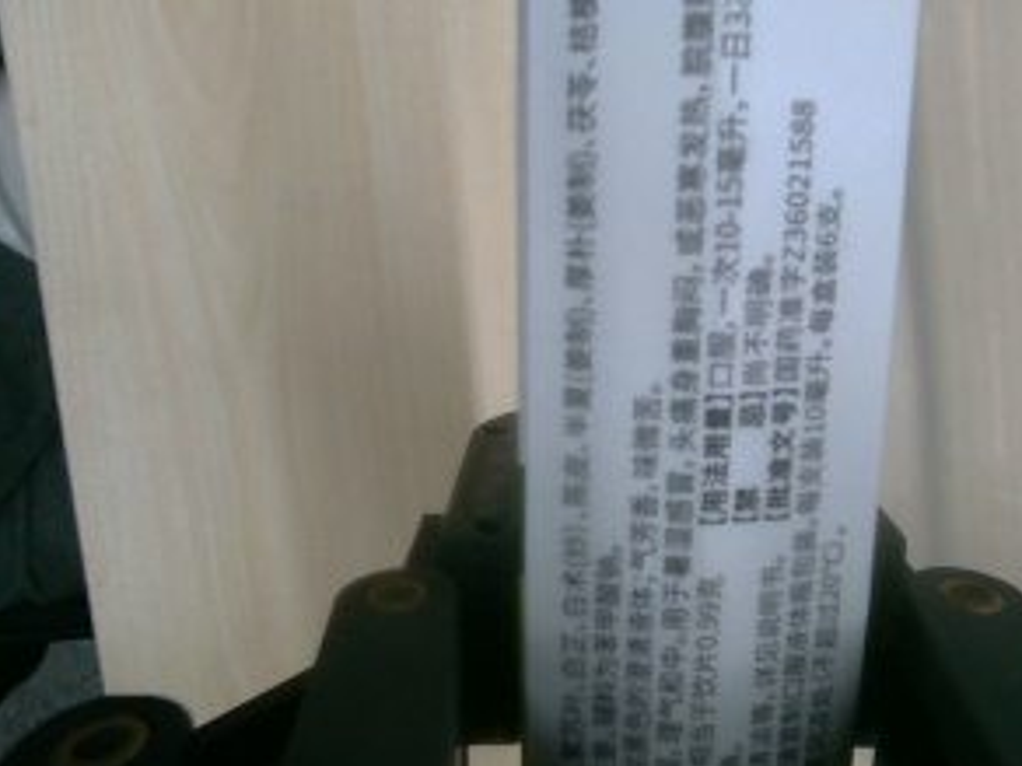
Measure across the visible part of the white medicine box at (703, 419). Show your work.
Physical span ≈ 3.1 cm
Opposite edges: (523, 419), (883, 419)
Span in pixels = 883 - 523 = 360 px
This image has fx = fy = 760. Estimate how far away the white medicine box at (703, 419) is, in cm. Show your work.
Depth = focal length · physical span / span in pixels = 760 · 3.1 / 360 = 6.5 cm
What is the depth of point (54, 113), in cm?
24.4
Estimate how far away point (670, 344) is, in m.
0.062
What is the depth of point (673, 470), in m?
0.065
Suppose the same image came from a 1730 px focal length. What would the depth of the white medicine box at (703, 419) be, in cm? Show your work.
Depth = focal length · physical span / span in pixels = 1730 · 3.1 / 360 = 14.9 cm
